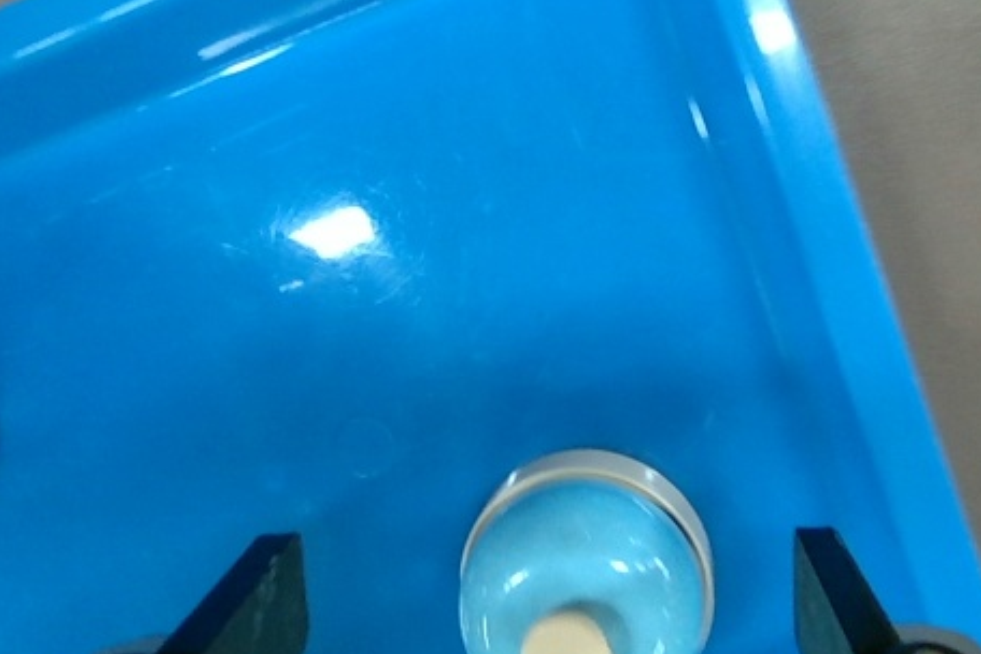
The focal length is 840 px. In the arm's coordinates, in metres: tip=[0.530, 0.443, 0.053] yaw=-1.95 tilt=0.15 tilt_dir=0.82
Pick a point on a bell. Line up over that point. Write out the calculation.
Bell: at (586, 590)
Spot straight below the gripper: (568, 502)
Error right in the picture ≈ 0.005 m
Error up in the picture ≈ -0.015 m
Picture right, in the arm's axes = (cos(yaw), sin(yaw)) = (cos(-1.95), sin(-1.95)) = (-0.370, -0.929)
Picture up, in the arm's axes = (-sin(yaw), cos(yaw)) = (0.929, -0.370)
Move = error right × picture right + error up × picture up = 0.005 × (-0.370, -0.929) + (-0.015) × (0.929, -0.370) = (-0.016, 0.001) m
Target = tip + move = (0.530, 0.443) + (-0.016, 0.001) = (0.514, 0.444) m
Distance to move = √((-0.016)² + 0.001²) = 0.016 m
Lined up before the move (within 0.02 m)? 0.016 < 0.02, so yes
